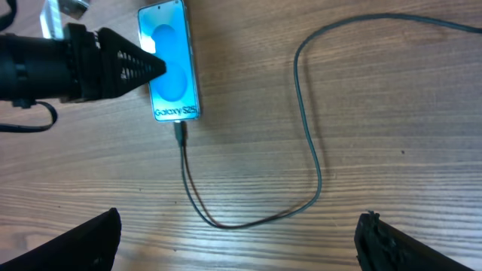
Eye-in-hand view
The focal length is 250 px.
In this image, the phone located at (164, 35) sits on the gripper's left.
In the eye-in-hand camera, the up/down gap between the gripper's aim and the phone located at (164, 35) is 6 centimetres up.
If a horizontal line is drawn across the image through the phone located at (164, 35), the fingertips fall below it.
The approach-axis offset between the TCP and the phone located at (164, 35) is 26 centimetres.
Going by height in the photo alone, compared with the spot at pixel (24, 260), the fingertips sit higher.
